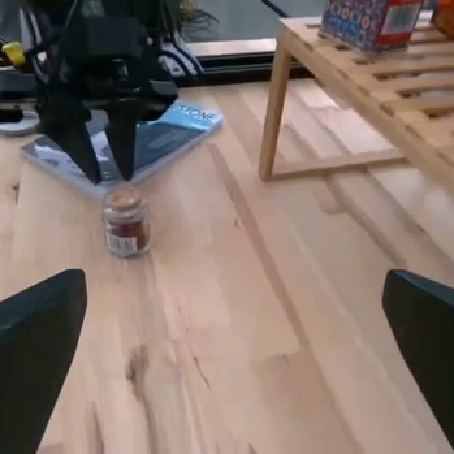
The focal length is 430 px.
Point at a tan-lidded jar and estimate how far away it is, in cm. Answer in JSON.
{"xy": [124, 204], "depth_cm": 35.5}
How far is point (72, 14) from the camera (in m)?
0.37
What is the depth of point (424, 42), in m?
0.34
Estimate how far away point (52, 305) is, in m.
0.09
